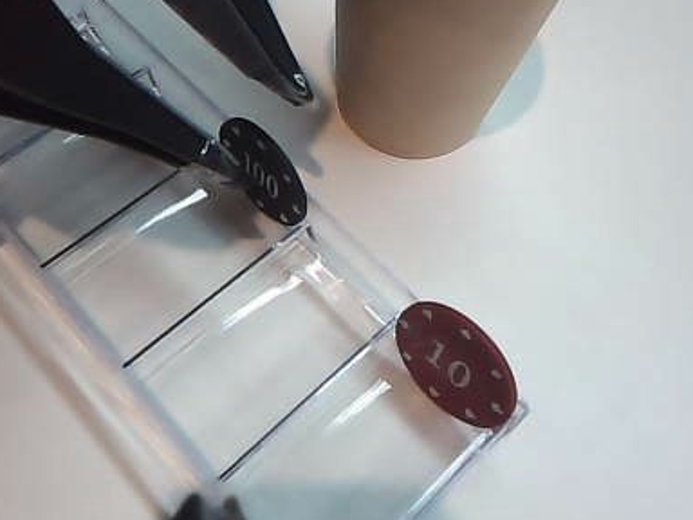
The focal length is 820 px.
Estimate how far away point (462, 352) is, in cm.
21.4
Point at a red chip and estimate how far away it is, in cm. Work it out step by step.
Position in the image: (455, 362)
Endpoints: (404, 312), (508, 417)
Size in the image = √((508 − 404)² + (417 − 312)²) = 148 px
True size ≈ 3.8 cm
Depth = focal length × true size ÷ size in the image = 820 × 3.8 ÷ 148 = 21.1 cm
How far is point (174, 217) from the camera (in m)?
0.265
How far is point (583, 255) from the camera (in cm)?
26.4
